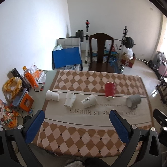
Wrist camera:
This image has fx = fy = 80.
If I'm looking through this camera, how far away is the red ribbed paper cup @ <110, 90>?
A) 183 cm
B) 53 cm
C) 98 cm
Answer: B
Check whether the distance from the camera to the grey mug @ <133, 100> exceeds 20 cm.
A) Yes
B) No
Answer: A
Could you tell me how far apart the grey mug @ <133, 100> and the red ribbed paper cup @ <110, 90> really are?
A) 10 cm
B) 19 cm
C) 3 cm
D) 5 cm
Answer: B
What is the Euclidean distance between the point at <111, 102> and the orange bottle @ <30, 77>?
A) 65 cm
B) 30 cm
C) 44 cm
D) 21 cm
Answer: A
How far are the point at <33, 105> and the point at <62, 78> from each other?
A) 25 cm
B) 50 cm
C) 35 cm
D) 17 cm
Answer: C
